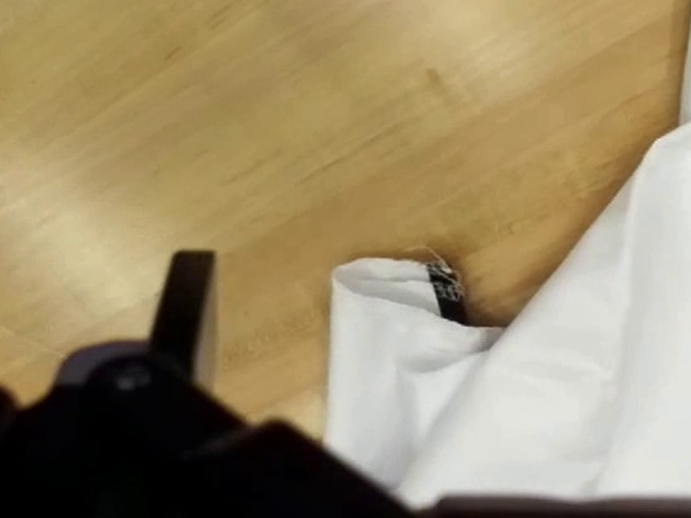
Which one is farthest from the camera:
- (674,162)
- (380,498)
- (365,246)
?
(365,246)

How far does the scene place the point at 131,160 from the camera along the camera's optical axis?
383mm

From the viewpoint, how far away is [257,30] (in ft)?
1.14

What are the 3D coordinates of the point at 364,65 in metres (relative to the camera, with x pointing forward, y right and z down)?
(0.351, 0.007, -0.076)

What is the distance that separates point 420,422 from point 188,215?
0.13 metres

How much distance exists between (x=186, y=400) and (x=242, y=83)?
0.874ft

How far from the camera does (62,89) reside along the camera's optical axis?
0.37 metres

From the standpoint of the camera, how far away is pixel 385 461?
15.69 inches

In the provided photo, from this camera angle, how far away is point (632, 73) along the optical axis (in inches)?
13.42

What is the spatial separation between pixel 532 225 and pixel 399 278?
0.193ft

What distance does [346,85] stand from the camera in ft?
1.17

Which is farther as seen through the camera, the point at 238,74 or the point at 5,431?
the point at 238,74

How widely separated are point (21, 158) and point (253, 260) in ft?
0.36

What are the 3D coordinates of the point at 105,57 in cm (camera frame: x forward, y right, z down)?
(36.1, -9.8, -8.2)

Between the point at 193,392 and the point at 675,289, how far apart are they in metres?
0.28

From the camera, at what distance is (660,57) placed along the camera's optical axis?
13.26 inches

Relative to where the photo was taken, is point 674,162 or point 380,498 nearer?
point 380,498

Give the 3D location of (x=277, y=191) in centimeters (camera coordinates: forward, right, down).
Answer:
(38.2, -2.9, -2.9)

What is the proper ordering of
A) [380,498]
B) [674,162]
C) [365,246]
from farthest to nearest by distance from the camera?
1. [365,246]
2. [674,162]
3. [380,498]

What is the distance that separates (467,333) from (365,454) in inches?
2.88

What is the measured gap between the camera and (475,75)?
34.8 cm

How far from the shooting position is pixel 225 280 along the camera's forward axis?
40.5 centimetres
